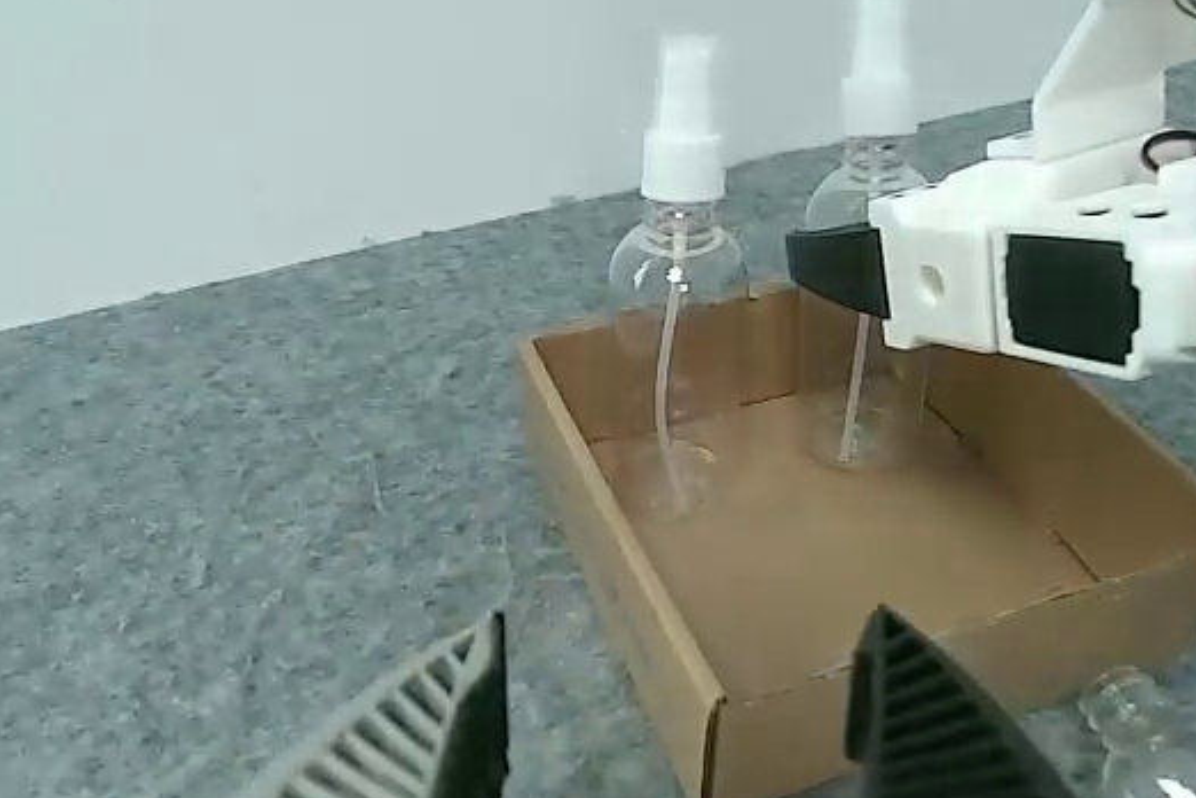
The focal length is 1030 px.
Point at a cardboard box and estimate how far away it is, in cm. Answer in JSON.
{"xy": [1041, 537], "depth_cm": 33.8}
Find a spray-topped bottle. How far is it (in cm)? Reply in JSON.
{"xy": [862, 393], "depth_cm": 35.6}
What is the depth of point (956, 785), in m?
0.092
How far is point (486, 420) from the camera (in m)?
0.375
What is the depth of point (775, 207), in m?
0.512
